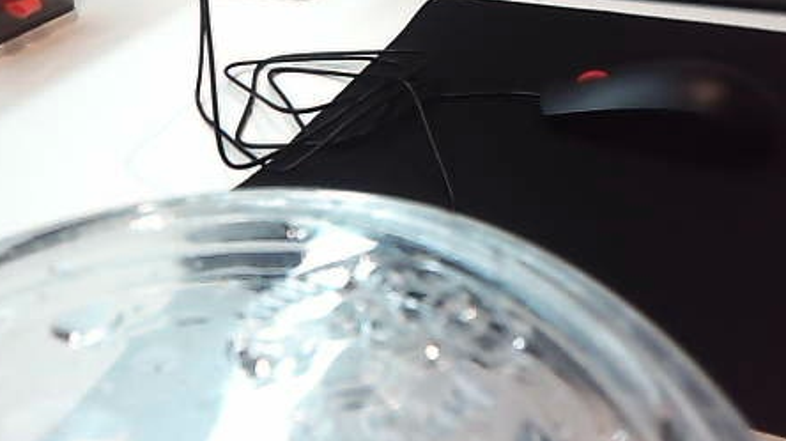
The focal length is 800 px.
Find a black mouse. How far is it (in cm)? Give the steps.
Location: (687, 107)
Edge pixels: (656, 150), (664, 60)
Size in the image = sqrt((664 - 656)^2 + (150 - 60)^2) = 90 px
Physical size ≈ 4.6 cm
Distance = focal length * physical size / size in the image = 800 * 4.6 / 90 = 40.9 cm
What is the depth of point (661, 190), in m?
0.351
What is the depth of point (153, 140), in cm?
41.9
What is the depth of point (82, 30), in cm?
56.7
